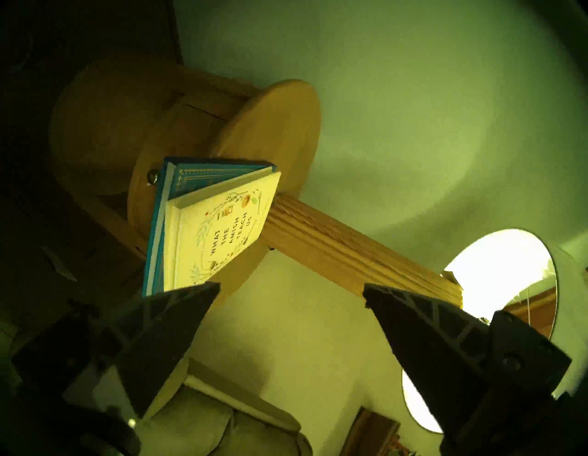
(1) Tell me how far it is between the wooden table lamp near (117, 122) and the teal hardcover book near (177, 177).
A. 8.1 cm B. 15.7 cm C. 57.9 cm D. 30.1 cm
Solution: C
